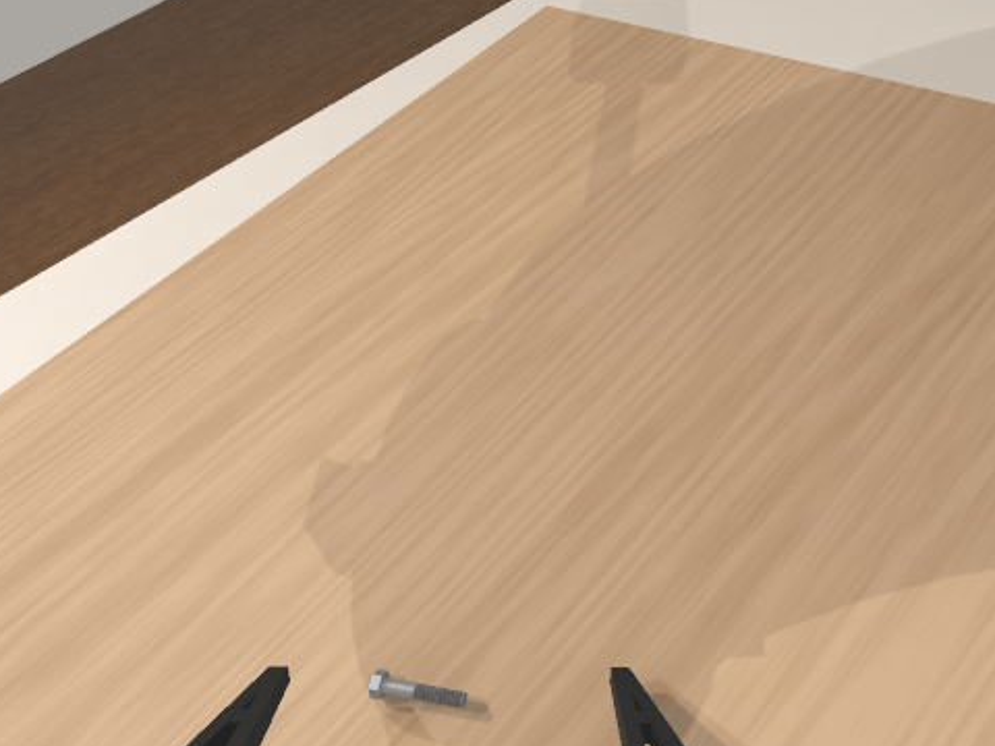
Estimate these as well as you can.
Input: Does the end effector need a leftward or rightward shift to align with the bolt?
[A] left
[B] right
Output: A
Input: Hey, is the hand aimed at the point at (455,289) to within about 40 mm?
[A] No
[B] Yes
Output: A
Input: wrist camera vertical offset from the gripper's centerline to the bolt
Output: down 9 mm
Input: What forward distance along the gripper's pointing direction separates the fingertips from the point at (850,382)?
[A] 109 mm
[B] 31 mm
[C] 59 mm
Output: C
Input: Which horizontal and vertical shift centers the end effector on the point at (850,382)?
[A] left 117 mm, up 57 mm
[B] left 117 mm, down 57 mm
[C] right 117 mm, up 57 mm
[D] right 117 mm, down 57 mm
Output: C
